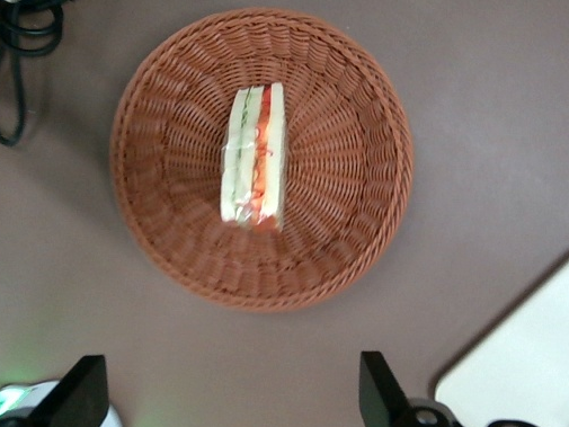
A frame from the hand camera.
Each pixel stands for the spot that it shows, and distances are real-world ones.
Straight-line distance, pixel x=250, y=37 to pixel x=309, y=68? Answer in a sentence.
It comes to 2.6 inches.

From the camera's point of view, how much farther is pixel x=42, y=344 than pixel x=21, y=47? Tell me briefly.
Looks like 3.1 inches.

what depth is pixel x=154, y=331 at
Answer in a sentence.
It's about 20.8 inches away.

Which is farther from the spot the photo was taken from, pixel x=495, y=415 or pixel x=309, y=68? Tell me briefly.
Farther: pixel x=495, y=415

